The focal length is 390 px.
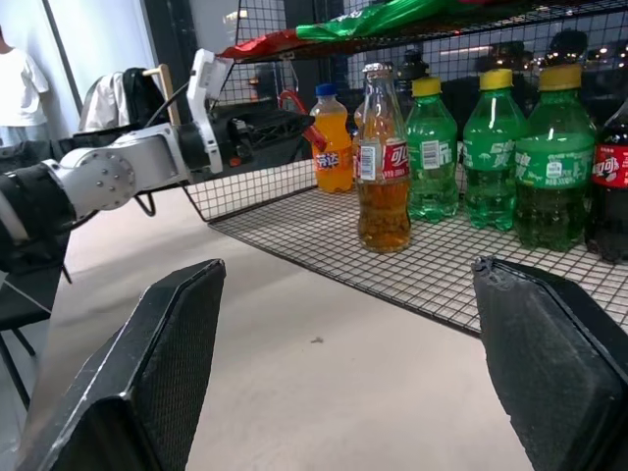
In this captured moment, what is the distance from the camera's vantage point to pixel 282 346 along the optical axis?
267 mm

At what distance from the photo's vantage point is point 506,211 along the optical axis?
0.38 metres

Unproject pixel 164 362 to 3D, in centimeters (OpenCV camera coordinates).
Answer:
(-2.4, 2.2, 6.5)

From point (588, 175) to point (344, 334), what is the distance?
0.23 meters

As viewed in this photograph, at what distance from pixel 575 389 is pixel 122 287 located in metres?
0.39

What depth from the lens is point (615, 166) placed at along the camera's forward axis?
286 millimetres

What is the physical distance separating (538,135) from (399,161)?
114 millimetres

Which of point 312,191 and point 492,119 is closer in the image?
point 492,119

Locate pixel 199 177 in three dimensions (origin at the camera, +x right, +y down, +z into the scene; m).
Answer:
(-0.121, -0.064, 0.427)

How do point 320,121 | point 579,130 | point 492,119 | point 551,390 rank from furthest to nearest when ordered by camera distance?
point 320,121 > point 492,119 > point 579,130 > point 551,390

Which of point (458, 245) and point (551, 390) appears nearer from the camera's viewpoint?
point (551, 390)

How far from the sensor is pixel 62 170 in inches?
13.15

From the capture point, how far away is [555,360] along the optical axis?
6.6 centimetres

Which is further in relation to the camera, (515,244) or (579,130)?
(515,244)

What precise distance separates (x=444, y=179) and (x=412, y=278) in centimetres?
13.9

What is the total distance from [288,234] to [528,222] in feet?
0.81

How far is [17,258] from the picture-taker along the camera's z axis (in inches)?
12.34

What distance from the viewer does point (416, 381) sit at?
223 millimetres

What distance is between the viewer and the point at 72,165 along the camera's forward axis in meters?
0.34

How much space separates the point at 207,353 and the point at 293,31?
360 millimetres

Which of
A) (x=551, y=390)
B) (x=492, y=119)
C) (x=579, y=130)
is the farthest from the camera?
(x=492, y=119)

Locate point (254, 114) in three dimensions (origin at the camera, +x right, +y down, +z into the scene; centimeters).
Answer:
(-6.0, -13.5, 43.0)

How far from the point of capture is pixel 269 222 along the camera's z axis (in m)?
0.51
